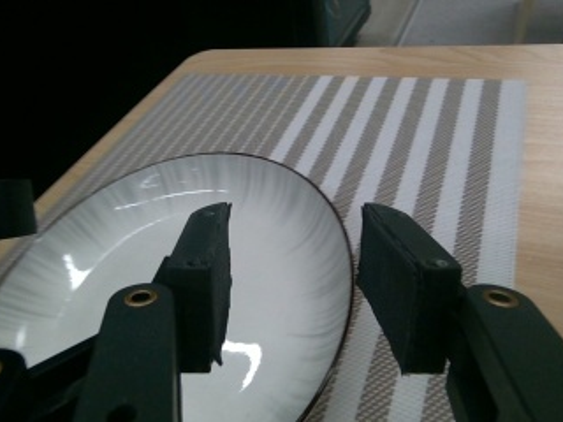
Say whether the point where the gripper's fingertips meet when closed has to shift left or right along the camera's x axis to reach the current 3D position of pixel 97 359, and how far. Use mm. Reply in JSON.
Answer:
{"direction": "left", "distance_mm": 30}

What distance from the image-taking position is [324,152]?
259 millimetres

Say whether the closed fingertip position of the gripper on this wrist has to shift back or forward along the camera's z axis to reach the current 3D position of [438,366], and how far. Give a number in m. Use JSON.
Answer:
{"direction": "back", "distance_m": 0.034}

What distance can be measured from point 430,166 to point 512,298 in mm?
171

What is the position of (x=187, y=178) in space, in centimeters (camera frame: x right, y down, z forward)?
(-5.8, -2.0, 23.4)

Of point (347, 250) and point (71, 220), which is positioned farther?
point (71, 220)

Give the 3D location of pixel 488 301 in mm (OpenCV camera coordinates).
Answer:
(37, 16, 70)

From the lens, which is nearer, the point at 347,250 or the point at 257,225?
the point at 347,250

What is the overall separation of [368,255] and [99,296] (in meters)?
0.173

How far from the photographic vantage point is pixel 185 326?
2.89 inches

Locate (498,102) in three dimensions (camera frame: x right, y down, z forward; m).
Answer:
(0.143, -0.072, 0.258)

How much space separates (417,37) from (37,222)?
1780 millimetres

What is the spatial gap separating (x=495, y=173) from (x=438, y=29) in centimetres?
175.8

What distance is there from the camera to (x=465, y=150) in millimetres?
234

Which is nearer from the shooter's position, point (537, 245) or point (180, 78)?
point (537, 245)

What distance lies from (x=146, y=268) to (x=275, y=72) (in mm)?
220

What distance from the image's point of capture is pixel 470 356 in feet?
0.231

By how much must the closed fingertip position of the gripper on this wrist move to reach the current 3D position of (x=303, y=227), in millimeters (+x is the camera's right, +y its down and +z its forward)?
(7, 2, 82)

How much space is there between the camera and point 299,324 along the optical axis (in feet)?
0.582

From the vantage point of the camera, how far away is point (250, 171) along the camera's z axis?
8.51 inches

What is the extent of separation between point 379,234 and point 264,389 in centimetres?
10.3

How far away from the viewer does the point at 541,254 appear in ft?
0.589

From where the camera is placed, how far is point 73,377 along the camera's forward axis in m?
0.061

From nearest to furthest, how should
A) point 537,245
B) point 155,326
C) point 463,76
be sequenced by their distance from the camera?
point 155,326, point 537,245, point 463,76

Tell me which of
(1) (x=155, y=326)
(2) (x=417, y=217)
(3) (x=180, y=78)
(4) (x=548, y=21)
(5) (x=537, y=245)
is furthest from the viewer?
(4) (x=548, y=21)

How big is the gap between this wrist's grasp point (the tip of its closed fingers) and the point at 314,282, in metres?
0.077

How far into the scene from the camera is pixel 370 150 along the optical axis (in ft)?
0.826
